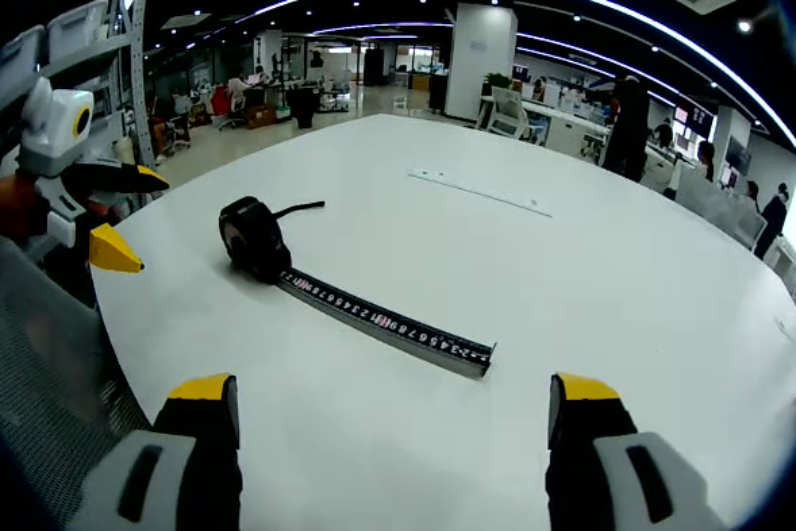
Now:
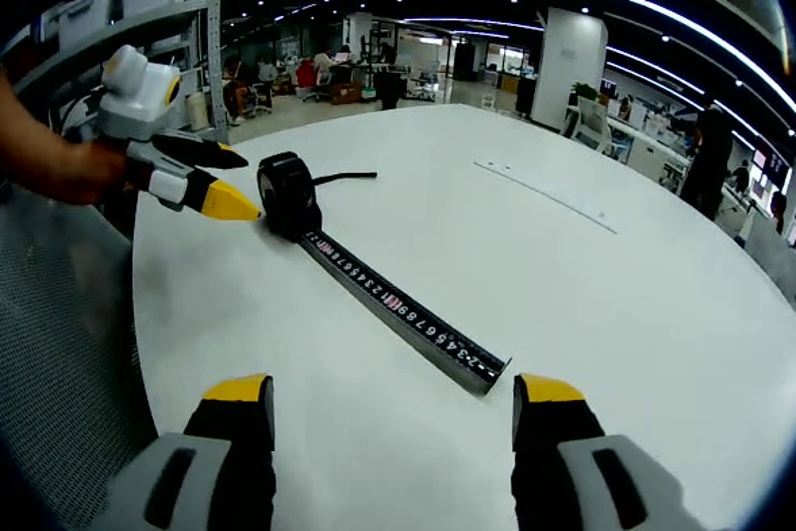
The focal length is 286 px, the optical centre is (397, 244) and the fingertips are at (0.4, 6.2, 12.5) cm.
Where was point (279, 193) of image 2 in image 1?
[248, 240]
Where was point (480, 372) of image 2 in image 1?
[474, 360]
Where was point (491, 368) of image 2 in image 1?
[481, 354]
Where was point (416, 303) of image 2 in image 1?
[404, 317]
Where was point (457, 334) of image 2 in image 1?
[445, 334]
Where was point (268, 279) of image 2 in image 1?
[251, 321]
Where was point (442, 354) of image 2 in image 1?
[439, 354]
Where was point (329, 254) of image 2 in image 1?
[309, 290]
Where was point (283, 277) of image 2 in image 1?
[267, 318]
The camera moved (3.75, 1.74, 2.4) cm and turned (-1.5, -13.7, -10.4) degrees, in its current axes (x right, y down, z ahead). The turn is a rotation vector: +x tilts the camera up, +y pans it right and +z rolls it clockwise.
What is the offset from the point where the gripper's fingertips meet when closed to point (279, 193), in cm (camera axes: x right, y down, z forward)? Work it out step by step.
In image 1: (248, 240)
Lens distortion: too large to triangulate
Estimated depth ≈ 26.9 cm
Right of the camera ≈ -12.0 cm
Down from the camera ≈ -5.1 cm
Offset = (right, down, depth) − fingertips = (-12.0, -5.1, 26.9) − (0.4, 6.2, 12.5) = (-12.4, -11.3, 14.4) cm
Would the fingertips close on that exact spot? no
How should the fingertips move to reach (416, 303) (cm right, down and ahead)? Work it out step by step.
In image 1: (404, 317)
Lens distortion: small
Without the rotation = (404, 317) rotated by (1.5, 13.7, 10.4) degrees = (460, 317)
Parallax in x = 460 − 416 = 44 px
Pixels from centre = 460 − 397 = 63 px
Depth = (focal length × move right − pixels from centre × move ahead) / parallax = (286 × 3.75 − 63 × 2.4) / 44 = (1072.5 − 151.2) / 44 = 921.3 / 44 = 20.9 cm
Right of the camera = (x − centre x) × depth / focal length = (416 − 397) × 20.9 / 286 = 1.4 cm
Down from the camera = (y − centre y) × depth / focal length = (303 − 244) × 20.9 / 286 = 4.3 cm
Offset = (right, down, depth) − fingertips = (1.4, 4.3, 20.9) − (0.4, 6.2, 12.5) = (1.0, -1.9, 8.4) cm
Would the fingertips close on that exact spot? no
